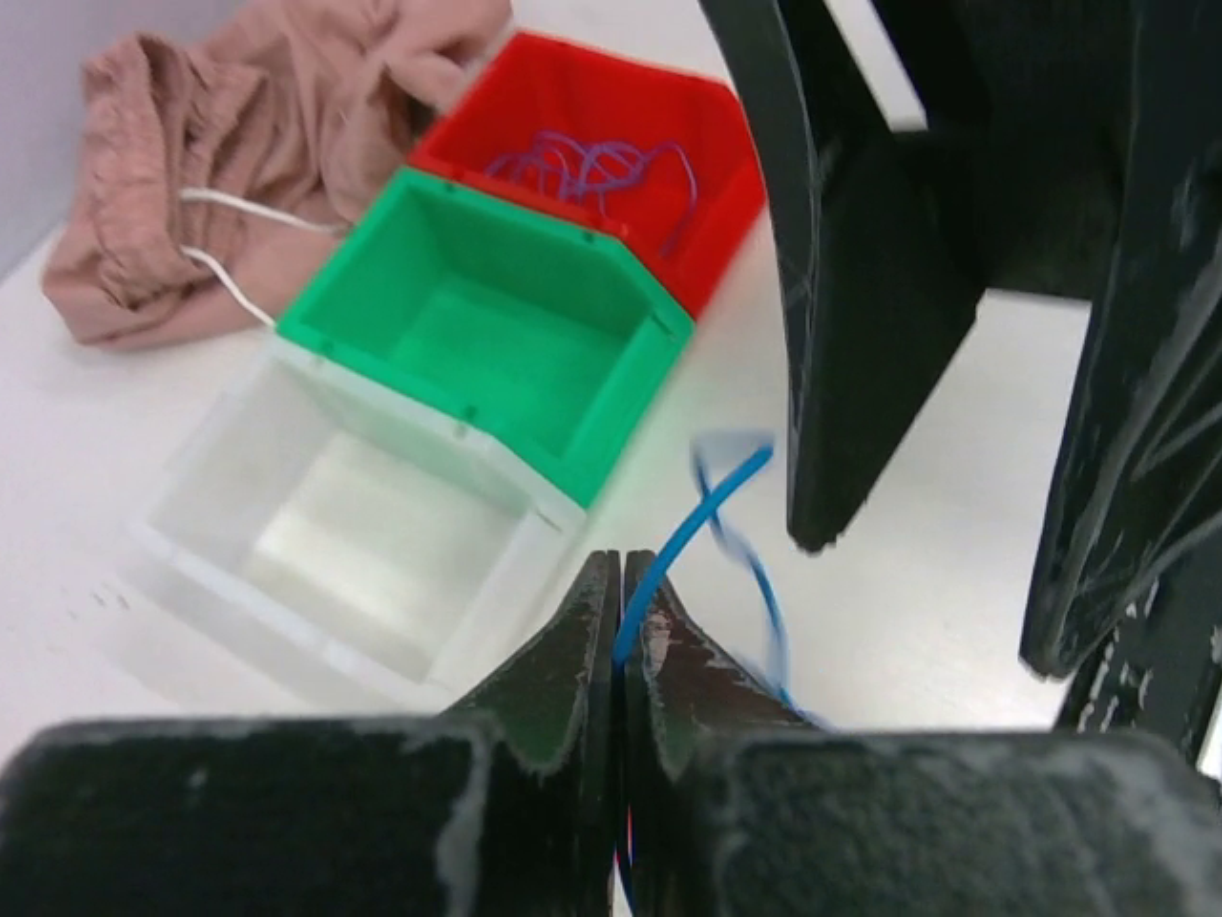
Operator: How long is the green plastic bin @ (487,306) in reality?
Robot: 18.3 cm
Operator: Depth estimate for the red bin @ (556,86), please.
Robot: 50.4 cm
